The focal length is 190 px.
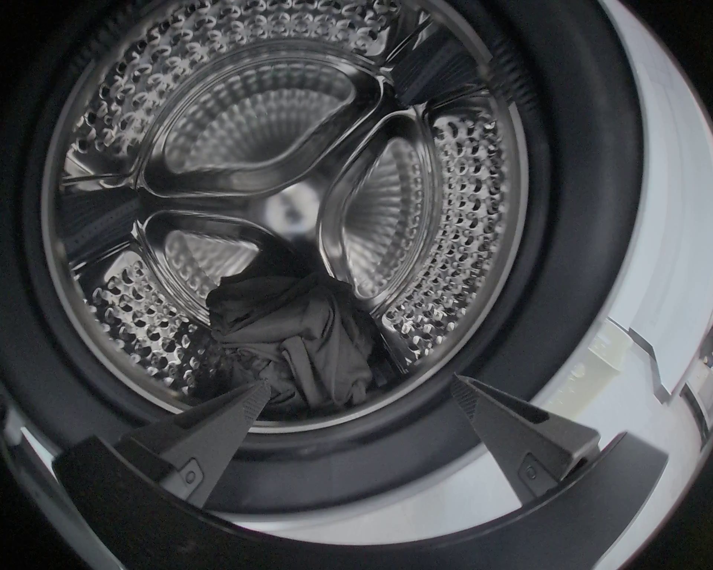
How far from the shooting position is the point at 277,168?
0.211 m

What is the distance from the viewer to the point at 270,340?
180mm

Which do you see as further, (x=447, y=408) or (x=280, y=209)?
(x=280, y=209)

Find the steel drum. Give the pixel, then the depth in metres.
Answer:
(282, 186), 0.223 metres

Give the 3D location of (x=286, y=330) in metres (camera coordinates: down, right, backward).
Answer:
(0.045, -0.067, -0.179)

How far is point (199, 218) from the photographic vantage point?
218 millimetres

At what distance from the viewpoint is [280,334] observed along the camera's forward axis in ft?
0.584

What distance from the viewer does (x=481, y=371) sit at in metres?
0.121

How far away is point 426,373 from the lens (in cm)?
15.7

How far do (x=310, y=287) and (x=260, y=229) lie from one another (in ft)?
0.371

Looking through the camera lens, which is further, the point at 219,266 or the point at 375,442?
the point at 219,266

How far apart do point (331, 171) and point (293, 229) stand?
0.309 feet

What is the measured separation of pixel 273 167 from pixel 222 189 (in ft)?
0.246

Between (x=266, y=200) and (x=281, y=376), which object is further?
(x=266, y=200)

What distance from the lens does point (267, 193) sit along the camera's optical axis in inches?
8.80

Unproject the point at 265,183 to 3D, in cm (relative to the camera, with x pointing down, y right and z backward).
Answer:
(-12.9, -11.5, -21.6)

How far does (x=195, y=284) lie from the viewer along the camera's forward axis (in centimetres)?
25.4

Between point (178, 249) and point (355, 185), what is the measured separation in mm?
286
